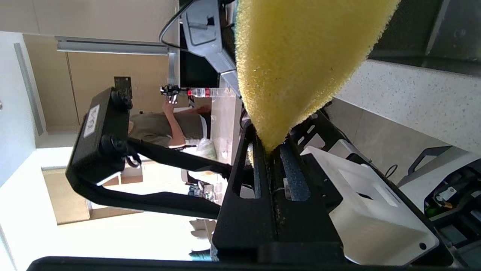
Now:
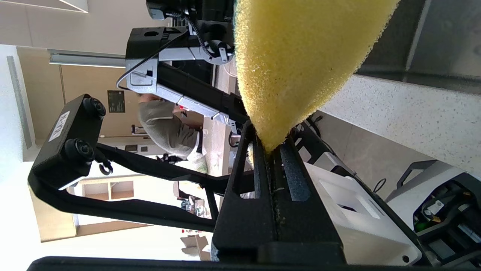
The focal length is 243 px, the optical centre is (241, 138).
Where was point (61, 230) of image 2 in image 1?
[75, 213]
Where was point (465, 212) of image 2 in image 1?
[478, 198]
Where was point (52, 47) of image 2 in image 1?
[59, 34]
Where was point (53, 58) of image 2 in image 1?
[61, 45]
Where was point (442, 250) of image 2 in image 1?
[453, 235]
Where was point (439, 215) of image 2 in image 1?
[451, 201]
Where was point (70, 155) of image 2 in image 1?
[107, 151]
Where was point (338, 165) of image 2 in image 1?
[353, 153]
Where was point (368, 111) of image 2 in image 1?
[388, 98]
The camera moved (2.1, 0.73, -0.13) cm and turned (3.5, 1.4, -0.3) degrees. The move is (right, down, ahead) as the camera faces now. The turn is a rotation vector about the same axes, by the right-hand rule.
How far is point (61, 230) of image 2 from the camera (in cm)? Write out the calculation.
Match in image 1: (75, 213)
Lens distortion: small
With the camera's turn undone = (75, 213) rotated by (-3.5, -1.4, 0.3) degrees = (62, 230)
Shift in x = 62 − 61 = 1 px, too small to triangulate
Estimated depth ≈ 305.8 cm
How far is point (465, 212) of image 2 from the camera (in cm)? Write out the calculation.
Match in image 1: (478, 198)
Lens distortion: small
With the camera's turn undone = (478, 198) rotated by (-3.5, -1.4, 0.3) degrees = (470, 214)
Shift in x = 470 − 465 = 5 px, too small to triangulate
Estimated depth ≈ 85.2 cm
